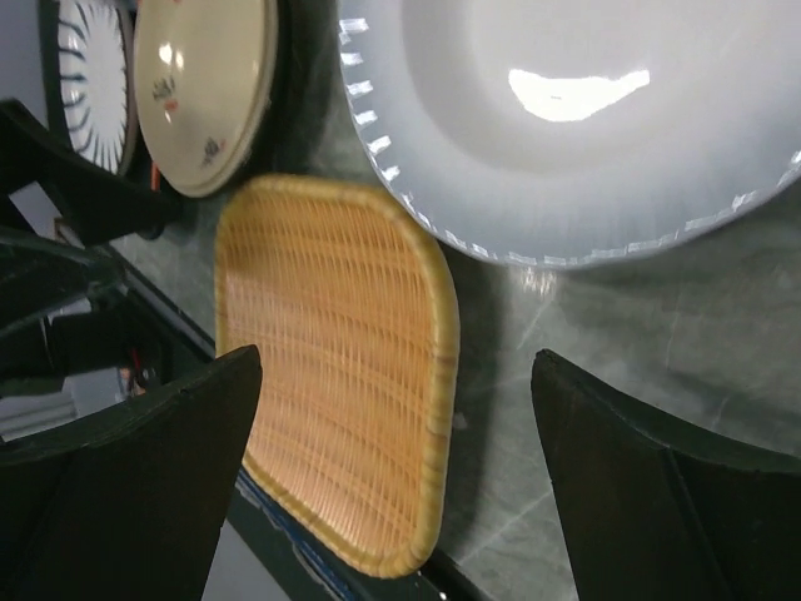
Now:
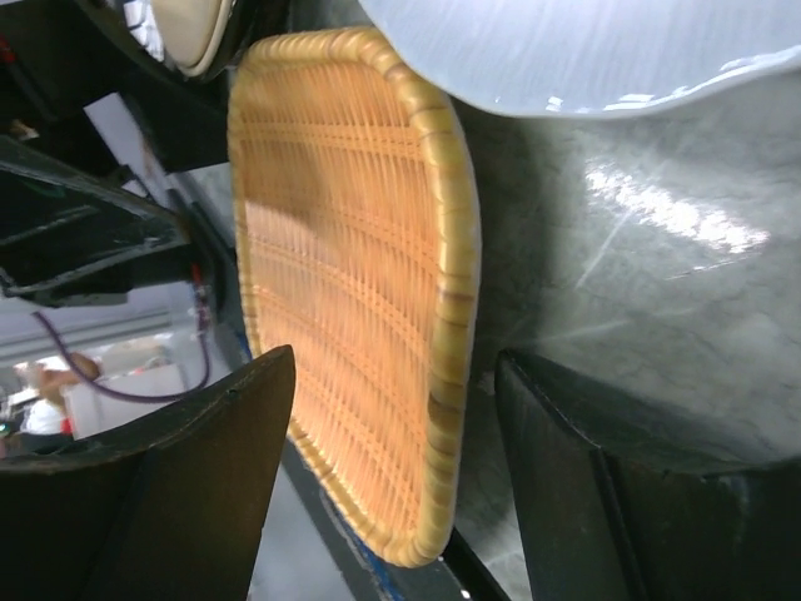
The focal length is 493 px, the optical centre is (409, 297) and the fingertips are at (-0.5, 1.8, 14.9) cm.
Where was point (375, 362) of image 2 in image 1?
[359, 418]
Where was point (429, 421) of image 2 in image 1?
[424, 447]
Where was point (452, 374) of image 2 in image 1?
[442, 413]
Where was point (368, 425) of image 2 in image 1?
[353, 470]
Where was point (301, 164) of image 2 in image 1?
[288, 266]
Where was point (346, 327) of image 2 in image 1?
[328, 393]
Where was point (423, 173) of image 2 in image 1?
[414, 280]
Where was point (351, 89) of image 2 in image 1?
[351, 221]
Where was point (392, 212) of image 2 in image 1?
[381, 304]
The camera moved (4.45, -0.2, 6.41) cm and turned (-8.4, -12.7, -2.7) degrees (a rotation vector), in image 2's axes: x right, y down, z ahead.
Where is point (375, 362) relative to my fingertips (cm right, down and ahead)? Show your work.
In image 1: (359, 418)
Lens distortion: small
Corrected for the turn = (359, 418) rotated by (8.4, 12.7, 2.7) degrees = (465, 343)
Shift in x = 465 - 375 = 90 px
Pixels from centre = 465 - 409 = 56 px
Depth = (focal length * move right - pixels from centre * move ahead) / shift = (493 * 4.45 - 56 * 6.41) / 90 = (2193.85 - 358.96) / 90 = 1834.89 / 90 = 20.4 cm
Right of the camera = (x - centre x) * depth / focal length = (375 - 409) * 20.4 / 493 = -1.4 cm
Down from the camera = (y - centre y) * depth / focal length = (362 - 297) * 20.4 / 493 = 2.7 cm
From the fingertips = (right, down, depth) - fingertips = (-1.4, 2.7, 20.4) - (-0.5, 1.8, 14.9) = (-0.9, 0.9, 5.5) cm
Between the fingers? no
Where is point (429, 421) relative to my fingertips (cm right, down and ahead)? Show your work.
In image 1: (424, 447)
Lens distortion: small
Corrected for the turn = (424, 447) rotated by (8.4, 12.7, 2.7) degrees = (528, 377)
Shift in x = 528 - 429 = 99 px
Pixels from centre = 528 - 409 = 119 px
Depth = (focal length * move right - pixels from centre * move ahead) / shift = (493 * 4.45 - 119 * 6.41) / 99 = (2193.85 - 762.79) / 99 = 1431.06 / 99 = 14.5 cm
Right of the camera = (x - centre x) * depth / focal length = (429 - 409) * 14.5 / 493 = 0.6 cm
Down from the camera = (y - centre y) * depth / focal length = (421 - 297) * 14.5 / 493 = 3.6 cm
From the fingertips = (right, down, depth) - fingertips = (0.6, 3.6, 14.5) - (-0.5, 1.8, 14.9) = (1.1, 1.8, -0.4) cm
Between the fingers? yes
